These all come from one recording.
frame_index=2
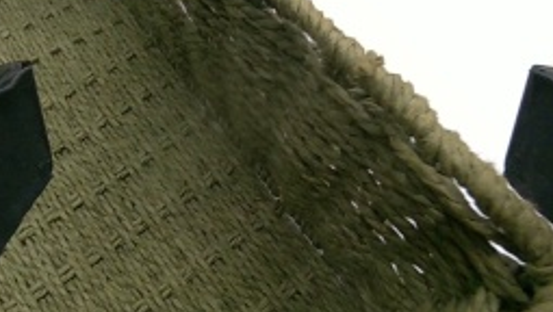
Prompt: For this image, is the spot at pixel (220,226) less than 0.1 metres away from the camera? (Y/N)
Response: N

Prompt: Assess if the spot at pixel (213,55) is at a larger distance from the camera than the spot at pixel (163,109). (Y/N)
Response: N

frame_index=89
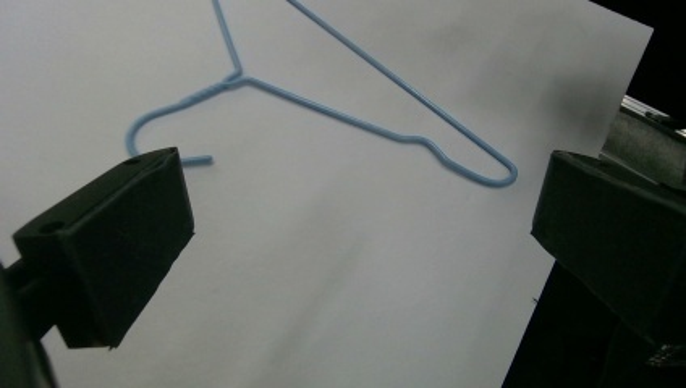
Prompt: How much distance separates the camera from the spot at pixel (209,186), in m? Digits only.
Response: 0.220

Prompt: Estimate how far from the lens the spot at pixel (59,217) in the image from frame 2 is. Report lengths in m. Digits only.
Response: 0.194

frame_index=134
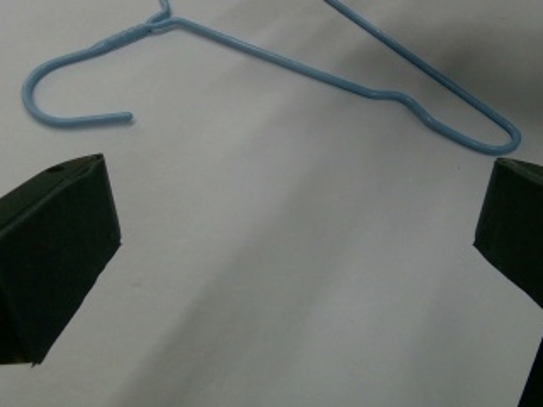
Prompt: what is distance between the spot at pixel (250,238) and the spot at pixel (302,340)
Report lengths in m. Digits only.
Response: 0.048

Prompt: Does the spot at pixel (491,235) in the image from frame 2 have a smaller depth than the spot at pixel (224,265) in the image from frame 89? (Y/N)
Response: Y

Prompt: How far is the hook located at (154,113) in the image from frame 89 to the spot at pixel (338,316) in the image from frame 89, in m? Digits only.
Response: 0.185

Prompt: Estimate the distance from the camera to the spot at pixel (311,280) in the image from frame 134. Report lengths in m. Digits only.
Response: 0.159

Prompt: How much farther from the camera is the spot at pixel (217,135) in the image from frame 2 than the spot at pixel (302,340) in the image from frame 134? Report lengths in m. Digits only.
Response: 0.072

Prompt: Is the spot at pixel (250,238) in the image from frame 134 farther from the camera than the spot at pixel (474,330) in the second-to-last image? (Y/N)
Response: N

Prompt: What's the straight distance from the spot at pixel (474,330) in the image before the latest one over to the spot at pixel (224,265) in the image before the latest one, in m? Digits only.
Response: 0.145

